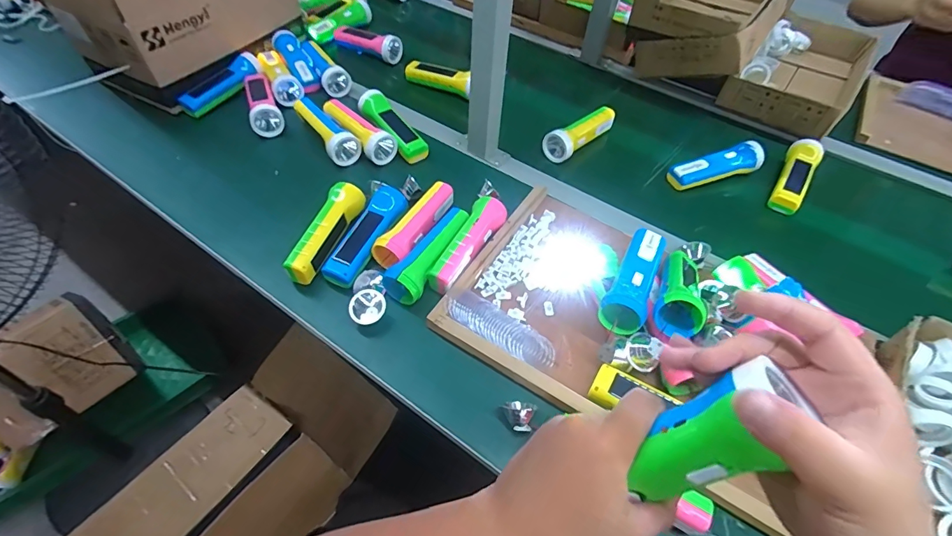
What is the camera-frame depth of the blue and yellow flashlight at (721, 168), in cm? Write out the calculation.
Opposite edges: (668, 183), (764, 151)
Real span across the line of sight ≈ 17.3 cm
Span in pixels = √((764 − 668)² + (183 − 151)²) = 101 px
Focal length ≈ 440 px
Distance from the camera = focal length × real span ÷ span in pixels = 440 × 17.3 ÷ 101 = 75.4 cm
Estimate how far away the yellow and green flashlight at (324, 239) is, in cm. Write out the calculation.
Opposite edges: (356, 186), (290, 278)
Real span across the line of sight ≈ 15.6 cm
Span in pixels = √((356 − 290)² + (278 − 186)²) = 113 px
Distance from the camera = focal length × real span ÷ span in pixels = 440 × 15.6 ÷ 113 = 60.7 cm
